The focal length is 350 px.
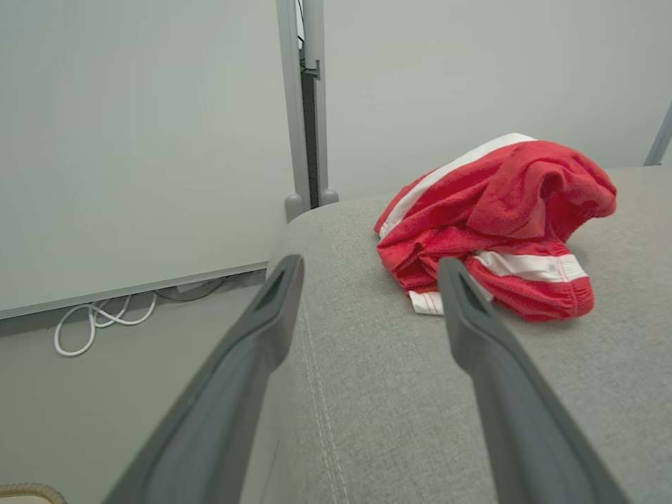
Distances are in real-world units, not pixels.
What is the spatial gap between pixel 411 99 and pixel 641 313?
0.581 meters

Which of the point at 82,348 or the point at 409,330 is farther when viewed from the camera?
the point at 82,348

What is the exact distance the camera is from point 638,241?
32.5cm

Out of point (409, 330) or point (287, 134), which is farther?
point (287, 134)

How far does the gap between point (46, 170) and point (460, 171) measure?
0.679m

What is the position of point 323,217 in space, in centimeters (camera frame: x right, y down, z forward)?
(-1.6, -4.4, 44.5)

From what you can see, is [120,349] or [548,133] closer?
[120,349]

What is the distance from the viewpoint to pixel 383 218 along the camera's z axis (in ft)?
1.154

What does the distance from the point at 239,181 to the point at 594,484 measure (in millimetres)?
716

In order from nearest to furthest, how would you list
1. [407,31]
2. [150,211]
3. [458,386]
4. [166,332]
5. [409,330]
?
1. [458,386]
2. [409,330]
3. [407,31]
4. [150,211]
5. [166,332]

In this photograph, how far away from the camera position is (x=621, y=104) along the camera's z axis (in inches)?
31.89

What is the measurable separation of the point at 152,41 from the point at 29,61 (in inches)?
6.88

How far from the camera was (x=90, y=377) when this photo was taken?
674 mm

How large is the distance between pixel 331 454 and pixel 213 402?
179mm

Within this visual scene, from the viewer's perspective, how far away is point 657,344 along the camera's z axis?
220 millimetres

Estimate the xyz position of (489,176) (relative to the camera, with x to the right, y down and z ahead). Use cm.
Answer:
(11.7, -5.8, 24.9)

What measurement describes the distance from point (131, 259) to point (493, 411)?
0.801 meters

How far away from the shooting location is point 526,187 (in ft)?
0.682

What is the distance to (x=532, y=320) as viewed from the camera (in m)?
0.243

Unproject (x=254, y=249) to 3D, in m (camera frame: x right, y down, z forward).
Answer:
(-0.183, -0.005, 0.795)

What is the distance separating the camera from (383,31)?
60.5cm

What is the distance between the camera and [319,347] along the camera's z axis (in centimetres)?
27.6

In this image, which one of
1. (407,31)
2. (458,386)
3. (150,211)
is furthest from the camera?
(150,211)
